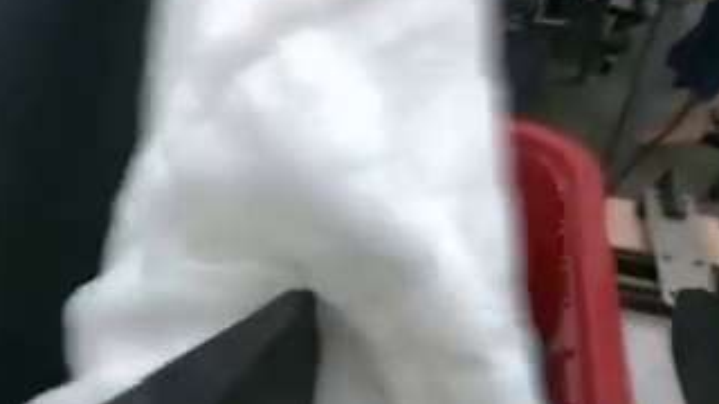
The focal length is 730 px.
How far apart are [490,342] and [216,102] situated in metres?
0.053

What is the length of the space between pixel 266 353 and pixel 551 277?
0.338 metres

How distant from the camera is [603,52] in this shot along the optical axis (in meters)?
3.164

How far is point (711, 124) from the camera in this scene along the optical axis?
2.628m

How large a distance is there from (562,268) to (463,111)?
301mm

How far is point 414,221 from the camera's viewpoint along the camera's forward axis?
0.326 ft

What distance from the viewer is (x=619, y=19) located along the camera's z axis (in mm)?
3180

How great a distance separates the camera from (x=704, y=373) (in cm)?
8.8

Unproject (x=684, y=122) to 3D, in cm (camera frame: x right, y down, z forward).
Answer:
(122.3, -29.9, 263.1)

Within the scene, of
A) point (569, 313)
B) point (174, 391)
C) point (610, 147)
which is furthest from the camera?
point (610, 147)

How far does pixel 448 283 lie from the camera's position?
3.87 inches

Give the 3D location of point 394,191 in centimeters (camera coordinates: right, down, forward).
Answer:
(0.5, -0.1, 10.1)

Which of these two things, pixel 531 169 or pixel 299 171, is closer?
pixel 299 171

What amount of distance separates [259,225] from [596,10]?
327.1 cm

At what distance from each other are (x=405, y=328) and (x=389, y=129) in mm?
28

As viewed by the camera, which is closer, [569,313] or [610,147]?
[569,313]

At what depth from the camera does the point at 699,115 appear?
2.646 metres

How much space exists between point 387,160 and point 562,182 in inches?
12.84

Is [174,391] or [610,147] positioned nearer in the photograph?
[174,391]

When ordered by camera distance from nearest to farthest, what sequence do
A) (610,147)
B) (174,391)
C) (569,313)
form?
(174,391), (569,313), (610,147)

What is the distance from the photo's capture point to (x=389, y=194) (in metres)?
0.100

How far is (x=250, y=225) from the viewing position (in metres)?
0.110

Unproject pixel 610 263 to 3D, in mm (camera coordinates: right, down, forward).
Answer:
(121, 30, 342)
